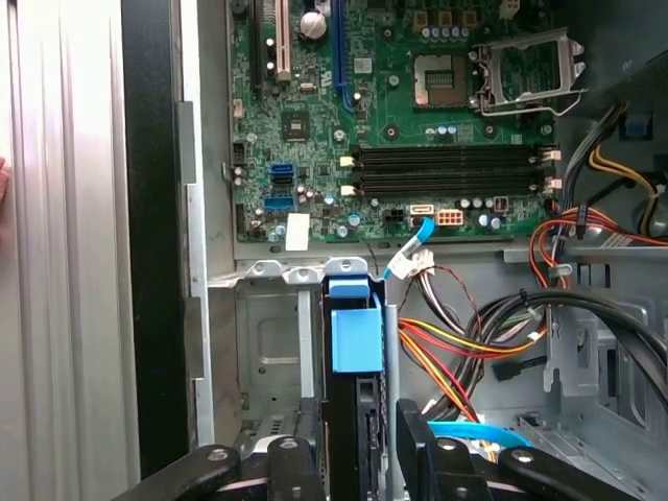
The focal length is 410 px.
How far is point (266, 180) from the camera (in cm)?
30.6
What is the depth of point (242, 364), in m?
0.322
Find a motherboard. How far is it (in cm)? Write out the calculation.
Location: (365, 133)
Edge pixels: (233, 121), (552, 121)
Apparent size = 552 − 233 = 319 px
Physical size ≈ 24.0 cm
Distance from the camera = focal length × physical size / apparent size = 410 × 24.0 / 319 = 30.8 cm
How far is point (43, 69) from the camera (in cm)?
32.3
